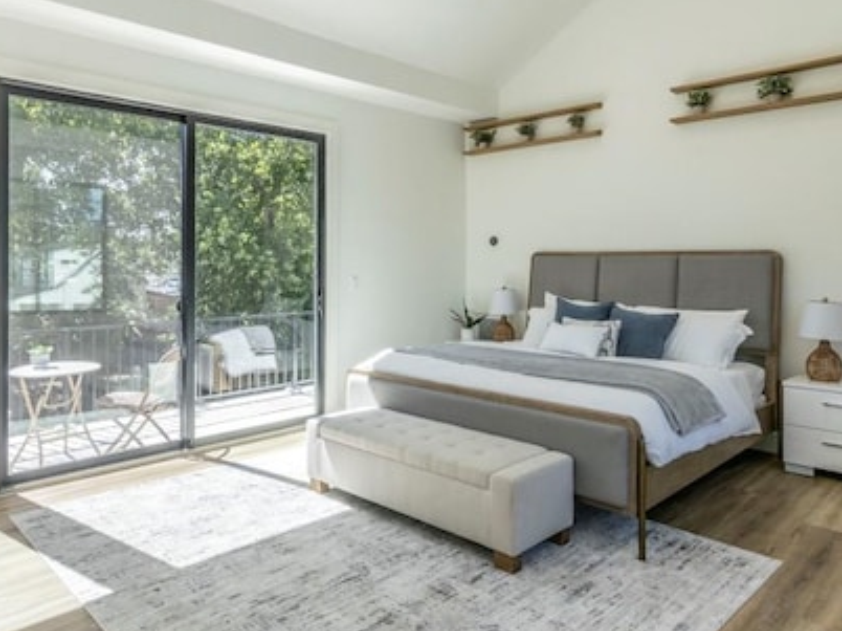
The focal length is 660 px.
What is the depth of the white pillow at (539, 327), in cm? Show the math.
Endpoints: (542, 307), (534, 347)
Physical size ≈ 32.1 cm
Size in the image = √((542 - 534)² + (347 - 307)²) = 41 px
Distance = focal length · physical size / size in the image = 660 · 32.1 / 41 = 516.7 cm
